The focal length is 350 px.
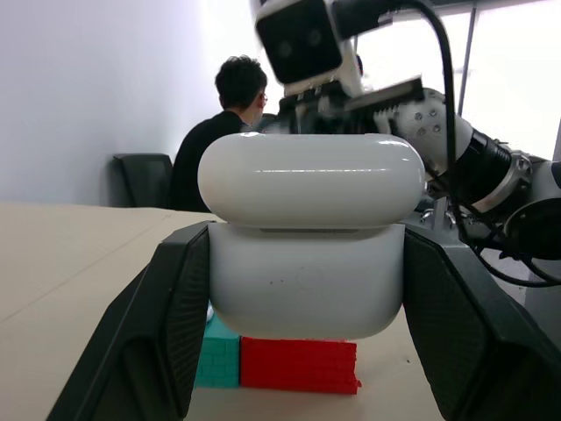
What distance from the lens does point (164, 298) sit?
0.211ft

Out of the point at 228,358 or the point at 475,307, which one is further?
the point at 228,358

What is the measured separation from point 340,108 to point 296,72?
37mm

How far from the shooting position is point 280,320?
86 mm

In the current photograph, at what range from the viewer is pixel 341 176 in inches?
3.10

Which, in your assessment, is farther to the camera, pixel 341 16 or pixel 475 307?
pixel 341 16

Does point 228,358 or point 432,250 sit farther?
point 228,358

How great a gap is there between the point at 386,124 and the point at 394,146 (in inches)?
6.38

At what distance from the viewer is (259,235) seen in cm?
8.7

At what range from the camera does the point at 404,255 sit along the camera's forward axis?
8.9 centimetres

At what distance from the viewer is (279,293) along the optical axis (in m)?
0.085

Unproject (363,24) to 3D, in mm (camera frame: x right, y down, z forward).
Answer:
(45, -101, 185)

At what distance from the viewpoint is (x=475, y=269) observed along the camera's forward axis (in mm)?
68

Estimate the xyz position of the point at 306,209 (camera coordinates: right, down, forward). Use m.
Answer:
(0.006, -0.001, 0.080)

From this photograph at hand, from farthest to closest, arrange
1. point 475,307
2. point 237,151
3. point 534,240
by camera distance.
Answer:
point 534,240 → point 237,151 → point 475,307

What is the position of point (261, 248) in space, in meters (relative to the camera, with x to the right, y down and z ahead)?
(-0.004, 0.009, 0.086)

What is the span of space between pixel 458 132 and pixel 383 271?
0.726ft

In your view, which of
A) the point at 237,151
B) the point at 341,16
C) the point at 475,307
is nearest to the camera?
the point at 475,307

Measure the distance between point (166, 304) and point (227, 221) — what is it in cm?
2.9

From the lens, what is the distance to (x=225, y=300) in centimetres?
8.7

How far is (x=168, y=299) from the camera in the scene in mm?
64

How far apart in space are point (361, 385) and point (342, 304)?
169 millimetres

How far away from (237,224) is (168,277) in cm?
2.3
